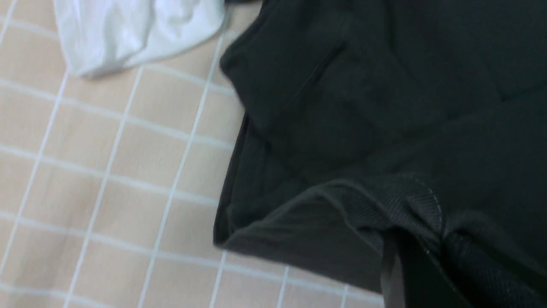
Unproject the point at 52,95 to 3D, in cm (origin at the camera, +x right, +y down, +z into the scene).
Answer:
(-15.6, -4.5, 27.3)

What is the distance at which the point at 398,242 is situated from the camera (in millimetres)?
103

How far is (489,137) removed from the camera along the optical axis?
0.910 feet

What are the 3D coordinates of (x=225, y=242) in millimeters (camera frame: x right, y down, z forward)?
(-34, 58, 269)

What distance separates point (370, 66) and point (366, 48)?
0.014 m

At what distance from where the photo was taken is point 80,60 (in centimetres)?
26.7

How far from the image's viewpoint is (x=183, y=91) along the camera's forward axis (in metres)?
0.286

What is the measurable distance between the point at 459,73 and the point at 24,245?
0.329 m

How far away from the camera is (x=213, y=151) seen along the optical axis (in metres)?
0.287

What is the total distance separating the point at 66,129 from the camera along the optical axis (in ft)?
0.895

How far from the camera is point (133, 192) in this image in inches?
10.89

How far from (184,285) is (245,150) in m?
0.106

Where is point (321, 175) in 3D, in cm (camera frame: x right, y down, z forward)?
(3.4, 1.2, 27.6)

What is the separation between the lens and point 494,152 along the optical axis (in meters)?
0.275

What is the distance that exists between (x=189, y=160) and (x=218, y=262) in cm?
7.8

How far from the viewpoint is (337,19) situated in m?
0.287

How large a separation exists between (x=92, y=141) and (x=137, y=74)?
58 mm
